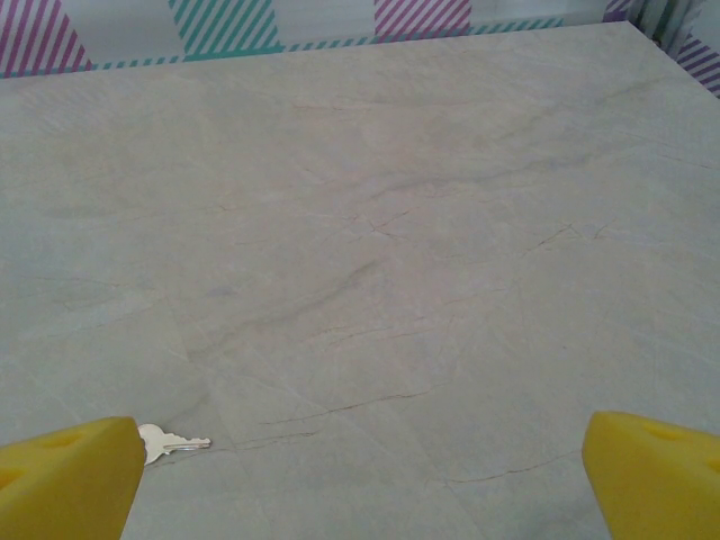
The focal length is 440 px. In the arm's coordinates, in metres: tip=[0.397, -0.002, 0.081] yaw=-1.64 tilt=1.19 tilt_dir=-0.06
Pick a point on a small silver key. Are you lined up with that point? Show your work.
Small silver key: pixel (171, 443)
Where the gripper would land if it went straight down: (371, 518)
Error right in the picture ≈ -0.074 m
Error up in the picture ≈ 0.026 m
Picture right, in the arm's axes = (cos(yaw), sin(yaw)) = (cos(-1.64), sin(-1.64)) = (-0.069, -0.998)
Picture up, in the arm's axes = (-sin(yaw), cos(yaw)) = (0.998, -0.069)
Move = error right * picture right + error up * picture up = -0.074 * (-0.069, -0.998) + 0.026 * (0.998, -0.069) = (0.031, 0.072) m
New position = tip + move = (0.397, -0.002) + (0.031, 0.072) = (0.428, 0.070) m
Length of the move = sqrt(0.031^2 + 0.072^2) = 0.078 m
Lined up (within 0.02 m)? 0.078 >= 0.02, so no
